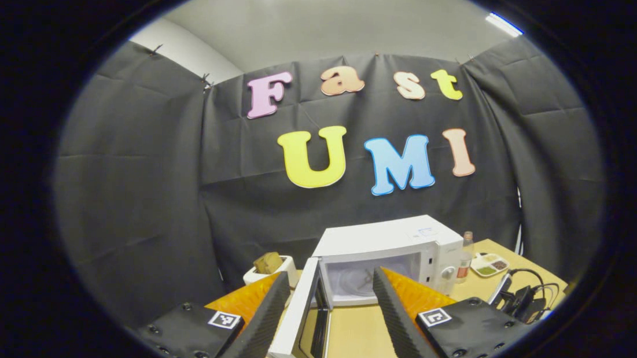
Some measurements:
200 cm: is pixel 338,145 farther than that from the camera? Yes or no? no
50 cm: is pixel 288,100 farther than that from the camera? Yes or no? yes
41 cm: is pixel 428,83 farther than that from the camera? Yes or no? yes
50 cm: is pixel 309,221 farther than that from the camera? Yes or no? yes
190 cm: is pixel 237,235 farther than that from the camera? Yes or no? no
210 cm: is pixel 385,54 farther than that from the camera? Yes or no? no
